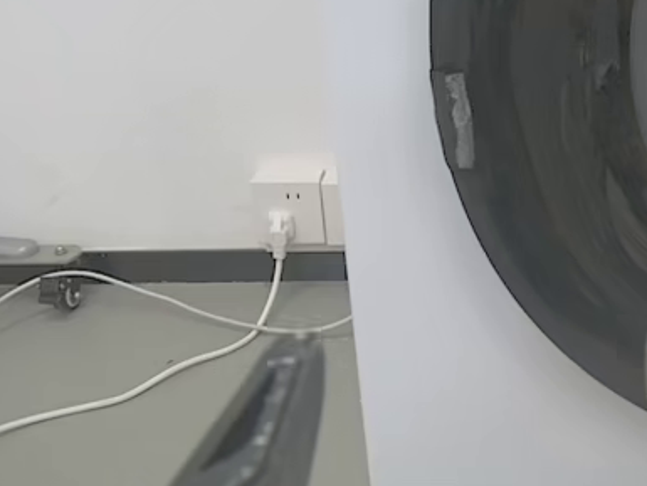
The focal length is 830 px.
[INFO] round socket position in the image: Round socket not found
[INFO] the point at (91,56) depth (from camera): 1.125 m
